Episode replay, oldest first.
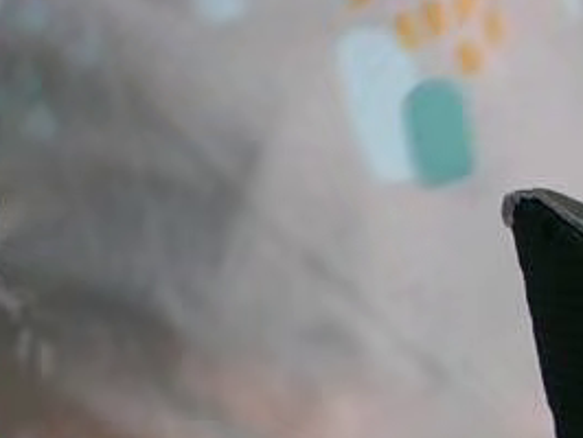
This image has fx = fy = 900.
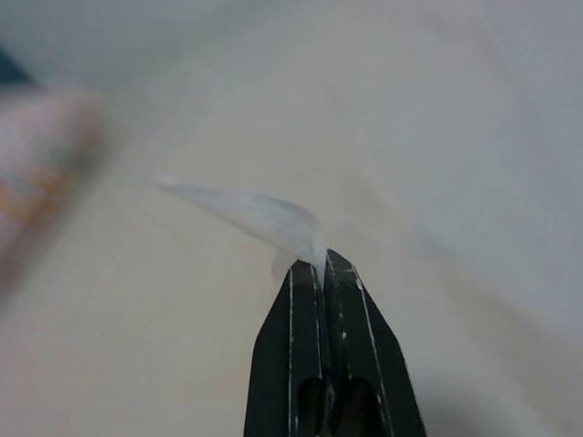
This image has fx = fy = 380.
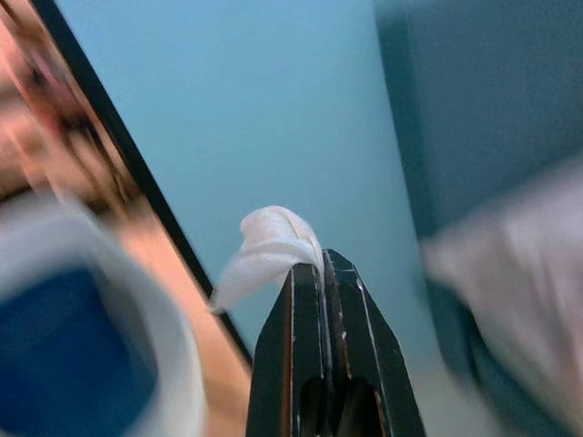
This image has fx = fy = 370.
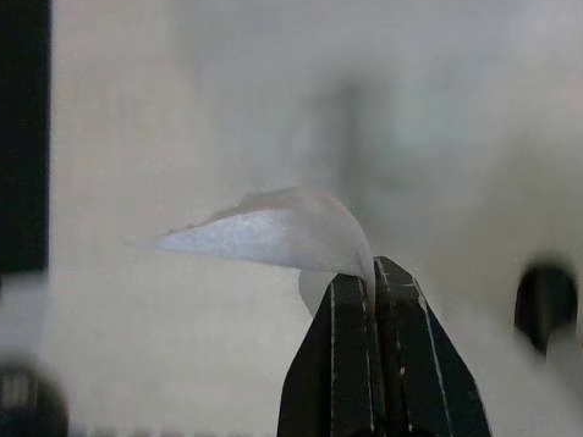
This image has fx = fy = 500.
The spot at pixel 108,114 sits 814 mm from the camera.
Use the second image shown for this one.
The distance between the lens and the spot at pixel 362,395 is 65 mm.
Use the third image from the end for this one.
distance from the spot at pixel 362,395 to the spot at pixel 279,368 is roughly 15 mm
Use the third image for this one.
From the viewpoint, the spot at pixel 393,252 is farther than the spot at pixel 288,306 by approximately 790 mm.
